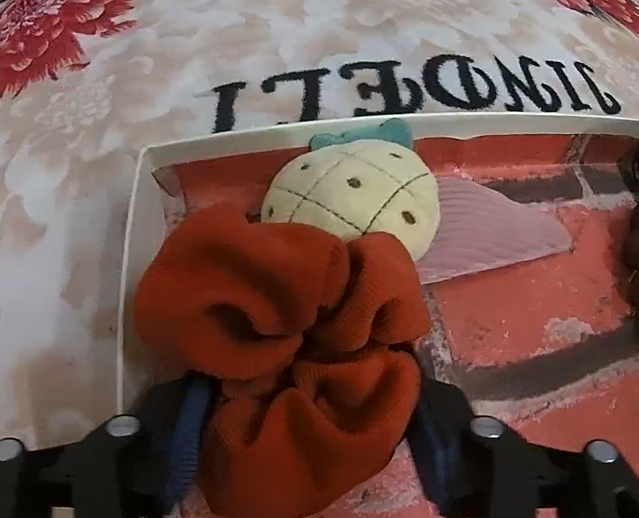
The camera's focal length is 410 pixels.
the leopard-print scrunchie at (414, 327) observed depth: Not found.
camera depth of point (552, 437): 12.4 cm.
depth to the pineapple plush clip: 12.0 cm.
point (392, 314) z distance from camera: 9.7 cm.
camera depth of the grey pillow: No grey pillow in this image.
